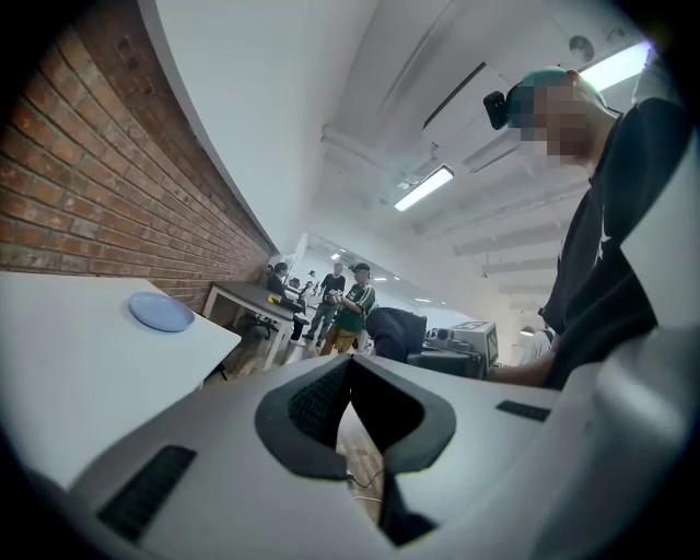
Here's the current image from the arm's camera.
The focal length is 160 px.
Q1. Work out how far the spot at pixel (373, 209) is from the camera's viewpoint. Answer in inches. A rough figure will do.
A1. 141 in

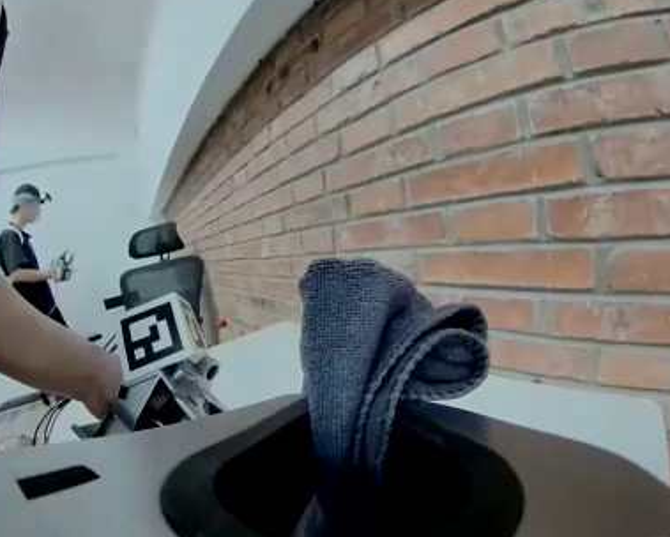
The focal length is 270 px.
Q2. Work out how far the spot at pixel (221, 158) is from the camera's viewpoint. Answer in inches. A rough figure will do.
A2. 35 in

